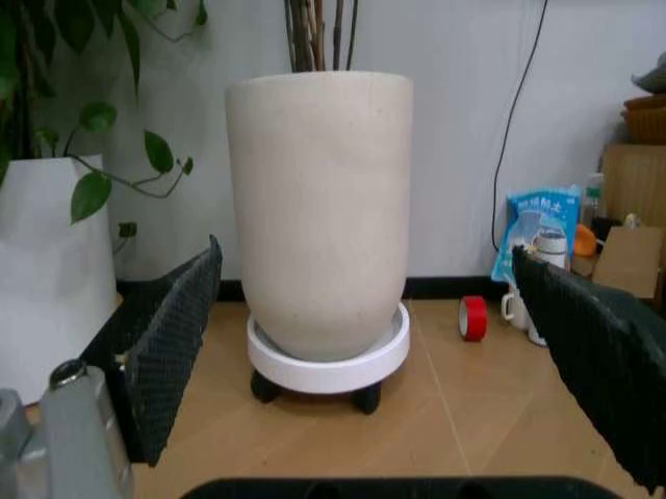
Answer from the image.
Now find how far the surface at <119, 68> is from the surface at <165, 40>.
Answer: 17.6 cm
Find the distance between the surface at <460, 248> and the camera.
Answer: 116.4 cm
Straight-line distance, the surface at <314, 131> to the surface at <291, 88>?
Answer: 6.6 cm
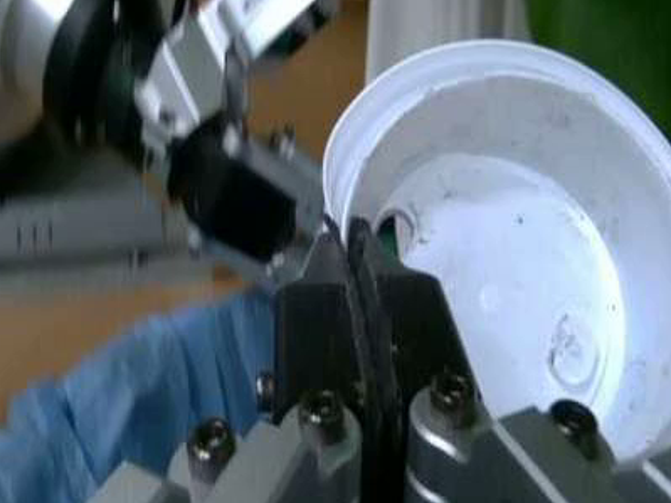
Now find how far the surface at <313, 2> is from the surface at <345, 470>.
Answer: 17.4 cm
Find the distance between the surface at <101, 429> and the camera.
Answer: 21.9 cm
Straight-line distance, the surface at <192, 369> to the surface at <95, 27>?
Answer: 12.3 cm
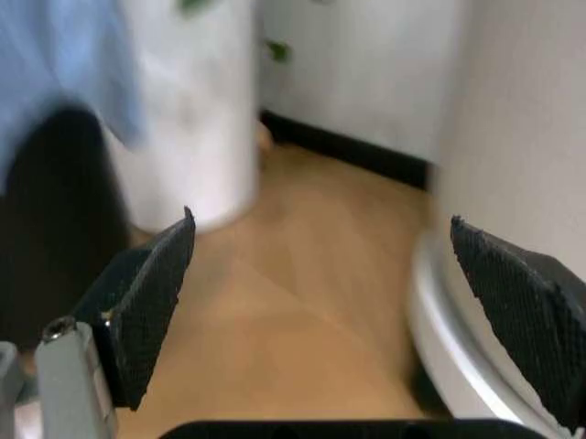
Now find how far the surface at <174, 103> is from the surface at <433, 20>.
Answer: 58.1 cm
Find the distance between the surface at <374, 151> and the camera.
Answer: 82.7 cm
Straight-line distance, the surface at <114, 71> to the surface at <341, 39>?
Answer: 67.8 cm
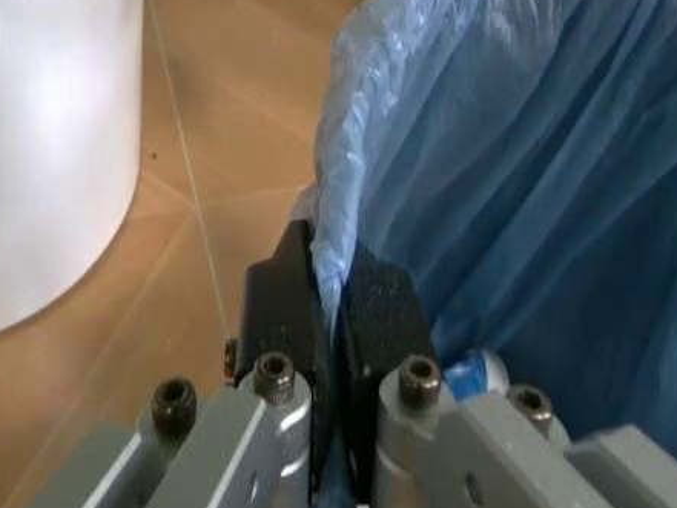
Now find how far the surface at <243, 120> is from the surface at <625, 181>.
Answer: 46.7 cm
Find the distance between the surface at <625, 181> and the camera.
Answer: 19.3 cm
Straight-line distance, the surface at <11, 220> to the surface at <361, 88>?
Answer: 32.1 cm
